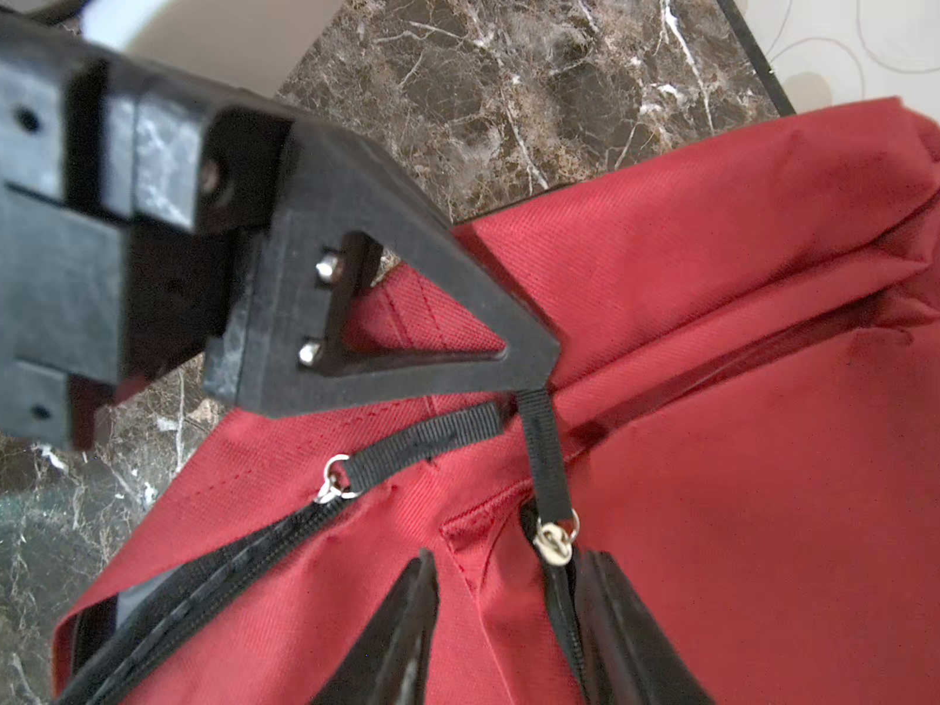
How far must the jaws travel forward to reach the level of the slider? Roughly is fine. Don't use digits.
two centimetres

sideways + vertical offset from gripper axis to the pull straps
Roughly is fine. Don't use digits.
right: one centimetre, up: one centimetre

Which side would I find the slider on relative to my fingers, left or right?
right

